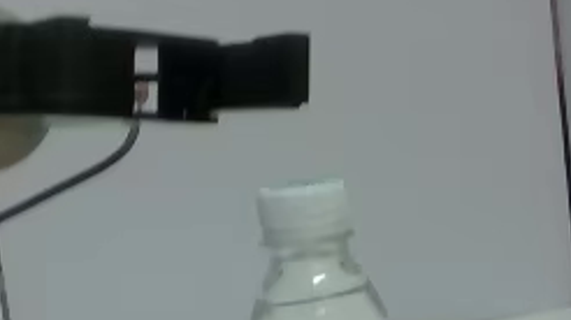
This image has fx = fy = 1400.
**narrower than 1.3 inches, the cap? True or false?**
true

